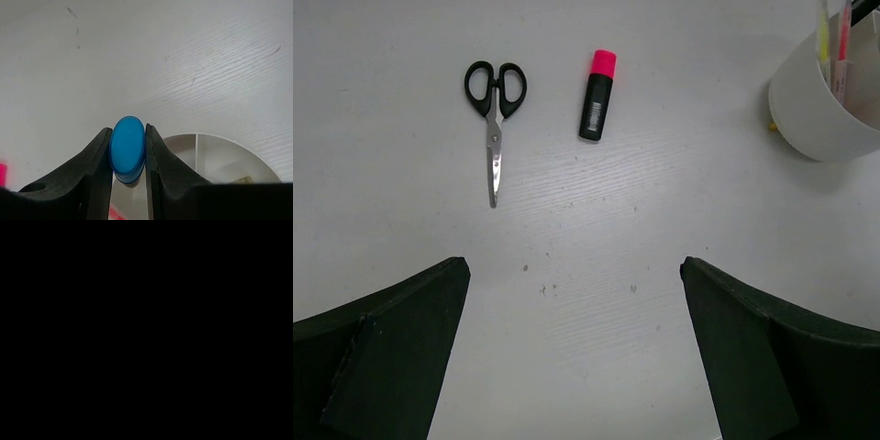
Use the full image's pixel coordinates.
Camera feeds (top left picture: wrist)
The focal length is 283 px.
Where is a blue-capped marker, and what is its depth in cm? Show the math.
Position in the image: (127, 148)
Edge pixels: (108, 150), (145, 150)
Span in pixels = 145 - 108 = 37 px
Real span ≈ 1.4 cm
Depth = focal length · real span / span in pixels = 283 · 1.4 / 37 = 10.7 cm
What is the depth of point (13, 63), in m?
0.392
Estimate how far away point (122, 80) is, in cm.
34.1
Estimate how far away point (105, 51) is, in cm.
35.3
